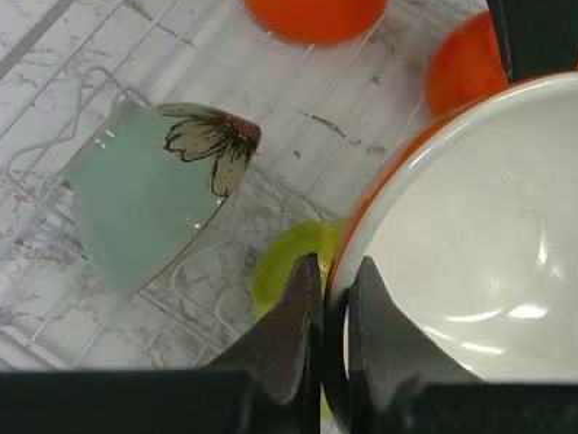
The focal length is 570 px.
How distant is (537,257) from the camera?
166mm

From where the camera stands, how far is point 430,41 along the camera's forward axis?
0.432 meters

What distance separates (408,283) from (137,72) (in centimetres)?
33.0

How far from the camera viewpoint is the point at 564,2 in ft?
0.560

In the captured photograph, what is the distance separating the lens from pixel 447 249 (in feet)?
0.535

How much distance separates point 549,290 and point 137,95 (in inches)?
13.32

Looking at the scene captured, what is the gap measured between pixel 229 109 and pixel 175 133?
14.3 centimetres

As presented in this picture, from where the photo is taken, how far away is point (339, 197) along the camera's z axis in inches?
15.80

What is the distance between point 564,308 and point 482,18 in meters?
0.256

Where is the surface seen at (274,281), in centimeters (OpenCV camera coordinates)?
(-0.7, 3.2, 28.9)

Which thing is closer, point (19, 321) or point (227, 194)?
point (227, 194)

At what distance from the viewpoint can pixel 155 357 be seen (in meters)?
0.377

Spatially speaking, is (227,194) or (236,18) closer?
(227,194)

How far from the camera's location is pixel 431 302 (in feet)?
0.543

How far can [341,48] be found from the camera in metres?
0.432

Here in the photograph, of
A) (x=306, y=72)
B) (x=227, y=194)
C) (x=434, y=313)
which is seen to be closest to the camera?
(x=434, y=313)

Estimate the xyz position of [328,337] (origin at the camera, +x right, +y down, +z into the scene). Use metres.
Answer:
(0.006, 0.019, 0.093)

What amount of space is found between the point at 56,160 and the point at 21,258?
7.0cm

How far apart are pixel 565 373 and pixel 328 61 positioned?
1.037 feet

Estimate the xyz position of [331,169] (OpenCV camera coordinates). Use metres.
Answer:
(0.031, -0.034, 0.407)

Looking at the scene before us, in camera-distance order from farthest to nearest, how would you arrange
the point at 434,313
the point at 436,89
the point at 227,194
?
1. the point at 436,89
2. the point at 227,194
3. the point at 434,313

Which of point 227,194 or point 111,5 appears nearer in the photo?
point 227,194

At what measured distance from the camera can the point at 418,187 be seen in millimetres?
152
